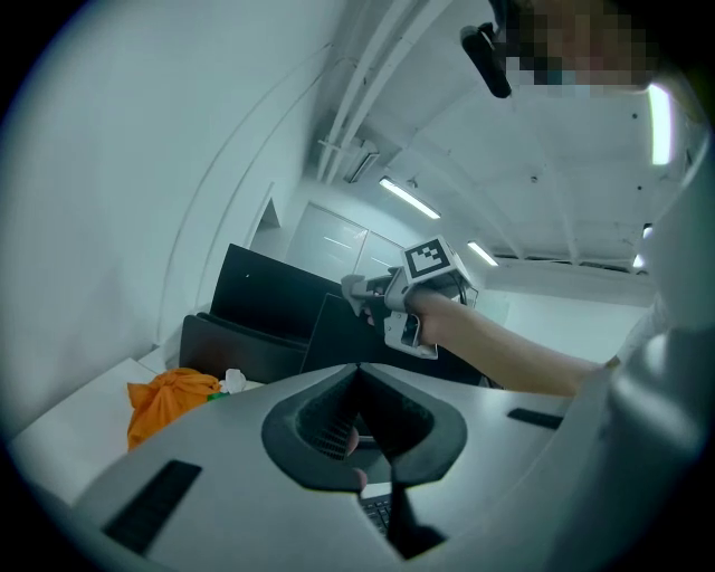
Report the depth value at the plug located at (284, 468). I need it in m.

Can't see any plug.

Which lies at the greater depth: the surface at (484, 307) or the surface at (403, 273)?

The surface at (484, 307).

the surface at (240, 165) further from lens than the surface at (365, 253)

No.

